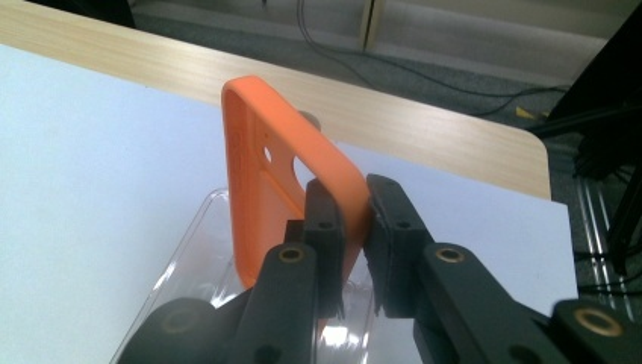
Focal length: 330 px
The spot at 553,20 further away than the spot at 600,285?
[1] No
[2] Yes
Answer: [2]
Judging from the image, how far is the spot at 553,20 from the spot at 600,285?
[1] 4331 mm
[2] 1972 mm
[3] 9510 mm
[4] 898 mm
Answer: [4]
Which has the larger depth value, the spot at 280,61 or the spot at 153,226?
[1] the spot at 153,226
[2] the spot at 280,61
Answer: [2]
